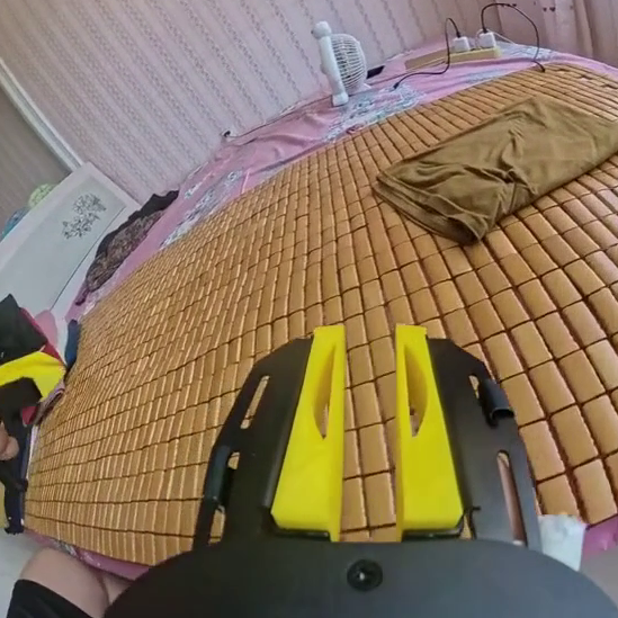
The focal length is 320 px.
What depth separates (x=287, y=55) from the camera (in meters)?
1.40

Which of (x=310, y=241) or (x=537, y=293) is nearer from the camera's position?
(x=537, y=293)

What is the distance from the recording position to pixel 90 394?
2.077 feet

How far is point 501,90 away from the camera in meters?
0.53

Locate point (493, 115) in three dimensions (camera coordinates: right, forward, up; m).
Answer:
(0.326, 0.461, 0.371)

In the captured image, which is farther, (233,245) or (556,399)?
(233,245)

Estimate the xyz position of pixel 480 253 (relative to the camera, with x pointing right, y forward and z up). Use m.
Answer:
(0.172, 0.288, 0.059)

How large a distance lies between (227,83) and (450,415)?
1.98 metres

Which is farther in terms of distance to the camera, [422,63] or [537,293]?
[422,63]

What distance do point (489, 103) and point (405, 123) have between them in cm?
18.8

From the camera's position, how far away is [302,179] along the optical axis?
67.6 centimetres

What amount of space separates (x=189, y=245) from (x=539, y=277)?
0.81 metres

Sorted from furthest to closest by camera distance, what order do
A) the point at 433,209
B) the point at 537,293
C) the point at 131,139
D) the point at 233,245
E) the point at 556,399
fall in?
1. the point at 131,139
2. the point at 233,245
3. the point at 433,209
4. the point at 537,293
5. the point at 556,399

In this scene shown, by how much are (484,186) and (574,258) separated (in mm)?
148

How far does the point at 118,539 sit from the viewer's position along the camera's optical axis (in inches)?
12.56

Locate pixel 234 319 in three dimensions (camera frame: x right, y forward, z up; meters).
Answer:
(-0.109, 0.459, -0.014)

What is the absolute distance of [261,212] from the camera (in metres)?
0.68

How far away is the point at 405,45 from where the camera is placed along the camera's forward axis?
1308 mm

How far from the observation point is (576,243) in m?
0.23

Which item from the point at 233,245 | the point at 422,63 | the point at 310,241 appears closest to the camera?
the point at 310,241

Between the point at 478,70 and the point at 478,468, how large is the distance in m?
1.05

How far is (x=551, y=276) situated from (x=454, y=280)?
0.310ft

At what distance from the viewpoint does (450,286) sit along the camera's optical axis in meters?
0.28
